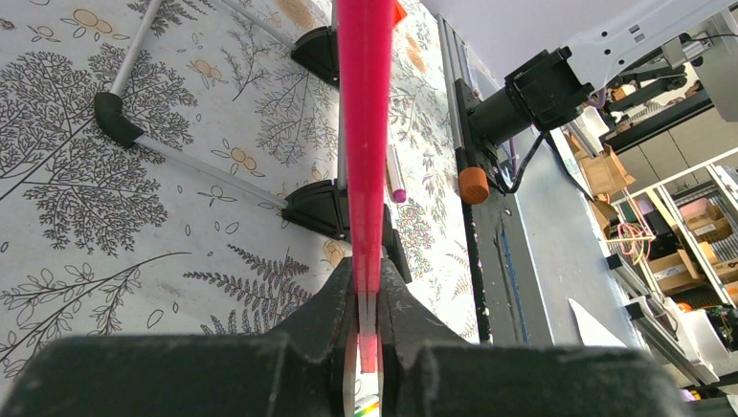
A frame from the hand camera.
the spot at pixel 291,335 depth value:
0.08 meters
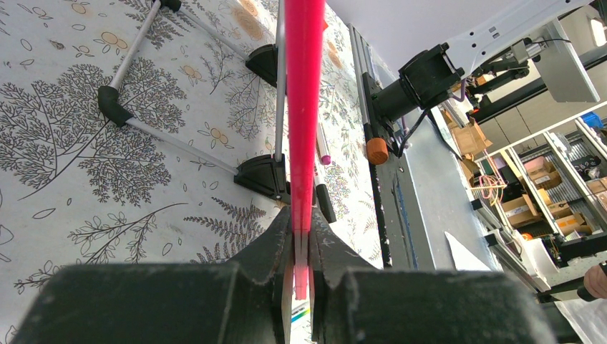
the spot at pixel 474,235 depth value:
0.72 meters
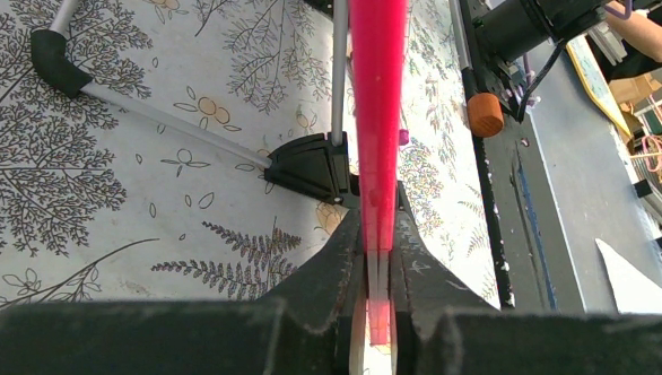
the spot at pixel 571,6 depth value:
0.44 meters
